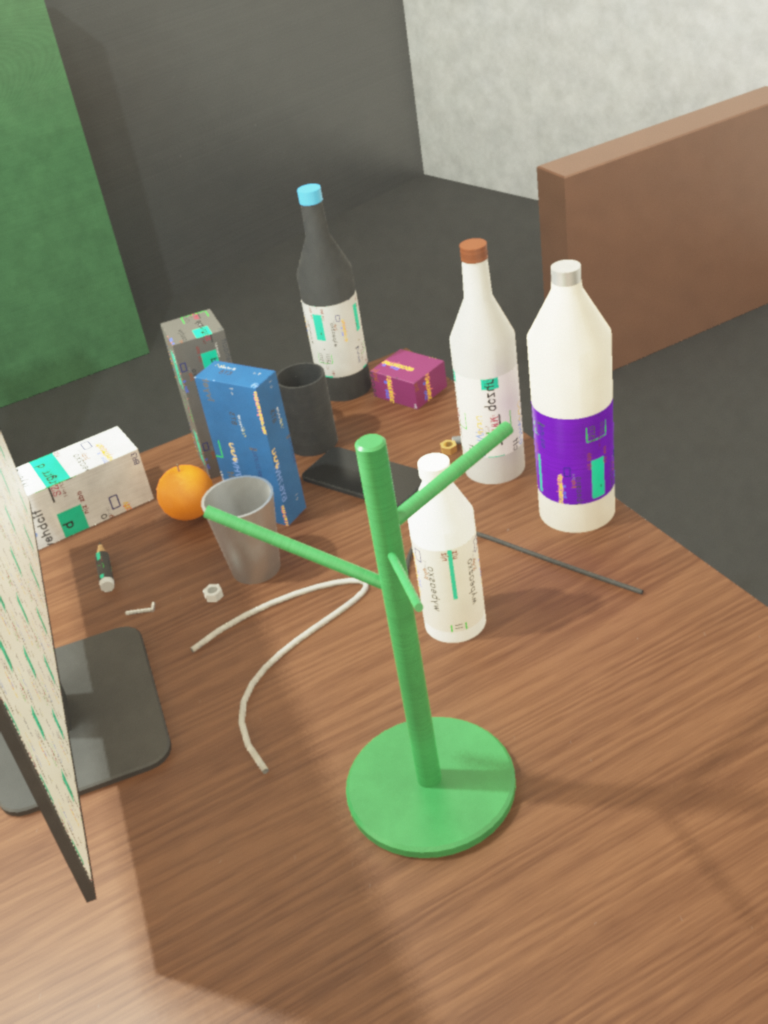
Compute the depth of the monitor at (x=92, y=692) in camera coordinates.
Its depth is about 1.17 m.
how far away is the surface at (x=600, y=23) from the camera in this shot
It's 3.72 m away.
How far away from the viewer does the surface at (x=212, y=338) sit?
1.38 m or so.
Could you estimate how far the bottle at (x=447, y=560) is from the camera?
It's about 1.10 m away.
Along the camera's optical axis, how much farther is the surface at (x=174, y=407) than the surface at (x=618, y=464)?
By about 0.56 m.
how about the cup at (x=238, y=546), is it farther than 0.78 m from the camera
Yes
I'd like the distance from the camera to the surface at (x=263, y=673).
It's 1.16 m away.
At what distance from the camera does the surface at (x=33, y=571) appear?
1.15 m.
